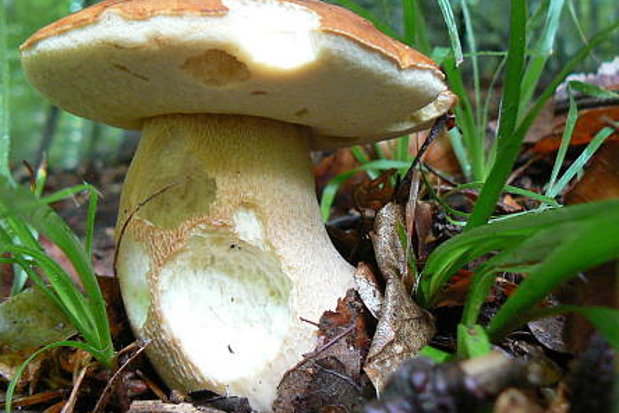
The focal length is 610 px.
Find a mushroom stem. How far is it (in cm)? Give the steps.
Pixel: (226, 251)
Edge pixels: (209, 115), (254, 408)
Span in pixels = √((254 − 209)² + (408 − 115)²) = 296 px
True span ≈ 9.3 cm
Distance = focal length × true span ÷ span in pixels = 610 × 9.3 ÷ 296 = 19.2 cm
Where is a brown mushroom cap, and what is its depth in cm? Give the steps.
Pixel: (234, 62)
Edge pixels: (25, 45), (444, 83)
Span in pixels = √((444 − 25)² + (83 − 45)²) = 421 px
True span ≈ 11.2 cm
Distance = focal length × true span ÷ span in pixels = 610 × 11.2 ÷ 421 = 16.2 cm
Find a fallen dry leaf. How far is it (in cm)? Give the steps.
Pixel: (395, 304)
Edge pixels: (384, 387), (392, 203)
Span in pixels = √((392 − 384)² + (387 − 203)²) = 184 px
True span ≈ 5.2 cm
Distance = focal length × true span ÷ span in pixels = 610 × 5.2 ÷ 184 = 17.2 cm
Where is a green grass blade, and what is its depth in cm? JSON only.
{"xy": [506, 96], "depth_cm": 17.4}
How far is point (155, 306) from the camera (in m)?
0.184
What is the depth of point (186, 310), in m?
0.184
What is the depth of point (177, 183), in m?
0.197
